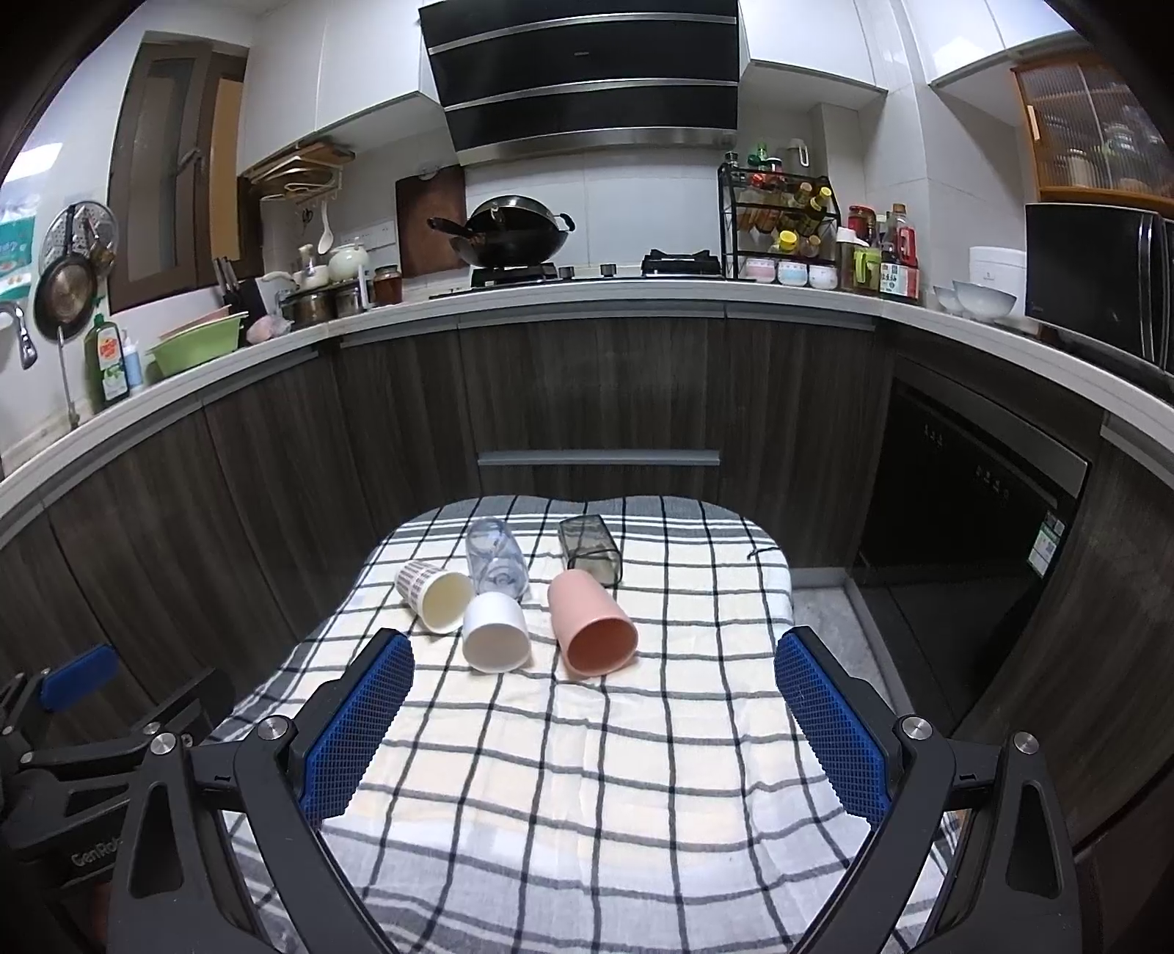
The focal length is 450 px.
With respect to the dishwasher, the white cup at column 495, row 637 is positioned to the left in the frame.
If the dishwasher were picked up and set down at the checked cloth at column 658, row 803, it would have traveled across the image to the left.
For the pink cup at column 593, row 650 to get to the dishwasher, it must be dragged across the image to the right.
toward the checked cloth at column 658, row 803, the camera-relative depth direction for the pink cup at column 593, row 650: closer
